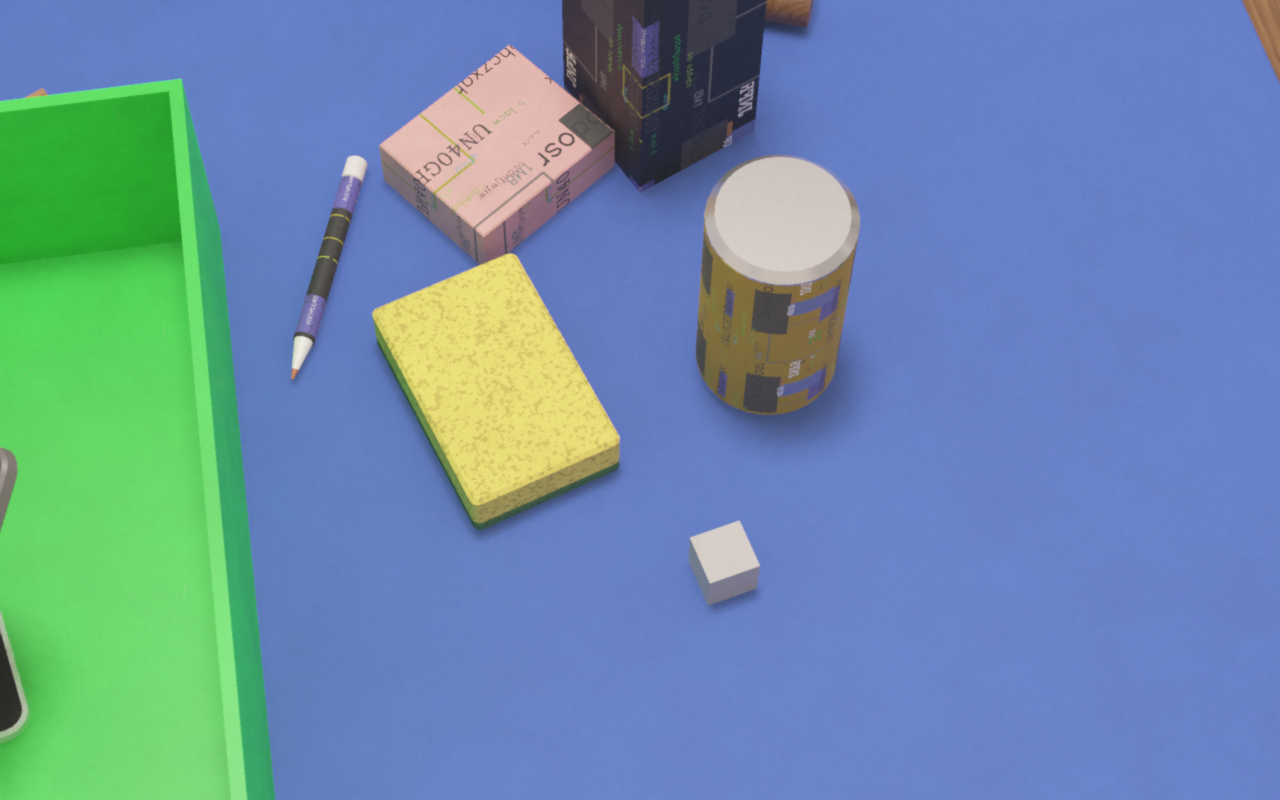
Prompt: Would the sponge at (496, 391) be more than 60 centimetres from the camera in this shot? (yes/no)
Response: Yes

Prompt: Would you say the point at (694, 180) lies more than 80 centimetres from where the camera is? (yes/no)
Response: Yes

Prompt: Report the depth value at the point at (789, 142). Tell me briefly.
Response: About 117.4 centimetres from the camera.

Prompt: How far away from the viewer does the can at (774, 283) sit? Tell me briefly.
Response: Its depth is about 99.5 centimetres.

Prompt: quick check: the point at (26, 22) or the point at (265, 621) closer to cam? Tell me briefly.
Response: The point at (265, 621) is the nearer one.

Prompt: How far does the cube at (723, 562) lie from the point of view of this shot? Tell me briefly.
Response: Around 103.7 centimetres.

